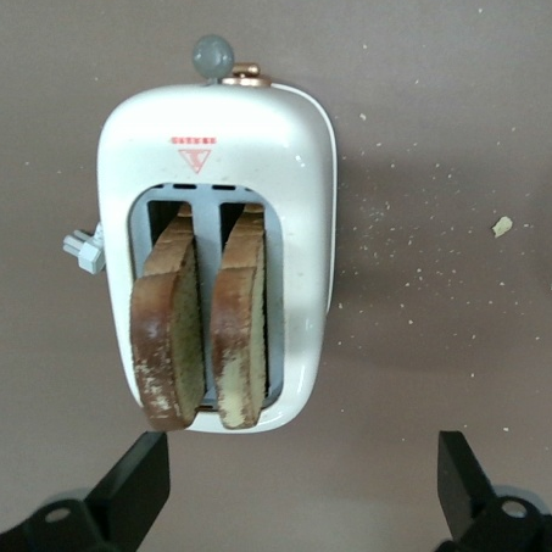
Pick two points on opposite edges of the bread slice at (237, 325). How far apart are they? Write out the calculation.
Actual span ≈ 11.3 cm
Edges: (236, 222), (239, 428)
Span in the image = sqrt((239 - 236)^2 + (428 - 222)^2) = 206 px
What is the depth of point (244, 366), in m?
0.23
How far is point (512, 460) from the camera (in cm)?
51.8
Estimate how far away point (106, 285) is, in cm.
46.0
